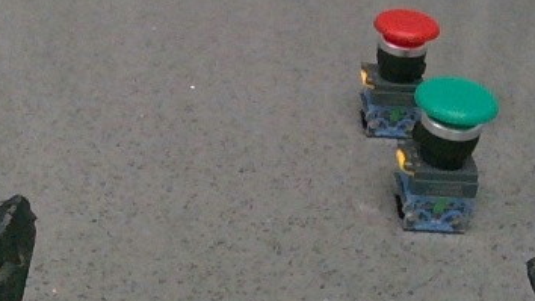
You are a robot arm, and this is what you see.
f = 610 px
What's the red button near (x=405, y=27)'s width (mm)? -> The red button near (x=405, y=27) is roughly 35 millimeters across.
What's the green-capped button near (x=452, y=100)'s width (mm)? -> The green-capped button near (x=452, y=100) is roughly 34 millimeters across.
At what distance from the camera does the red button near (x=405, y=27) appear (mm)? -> In this image, the depth of the red button near (x=405, y=27) is roughly 350 millimeters.
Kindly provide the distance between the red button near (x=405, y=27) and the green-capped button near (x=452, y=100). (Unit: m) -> The actual distance between the red button near (x=405, y=27) and the green-capped button near (x=452, y=100) is close to 0.088 meters.
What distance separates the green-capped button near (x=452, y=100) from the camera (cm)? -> From the lens, the green-capped button near (x=452, y=100) is about 27.1 centimeters away.
